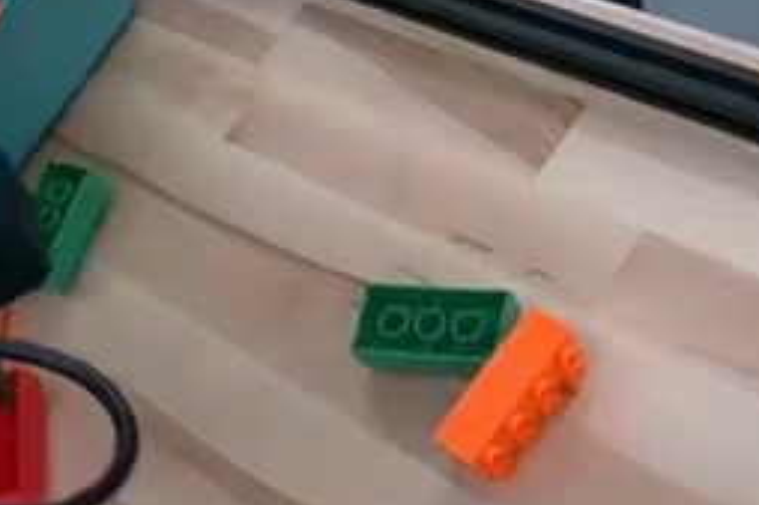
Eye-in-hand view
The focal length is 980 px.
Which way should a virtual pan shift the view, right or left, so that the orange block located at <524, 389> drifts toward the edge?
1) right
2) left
2)
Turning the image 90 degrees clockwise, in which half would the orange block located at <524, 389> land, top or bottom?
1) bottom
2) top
1)
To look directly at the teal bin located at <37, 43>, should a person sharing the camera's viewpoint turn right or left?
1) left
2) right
1)
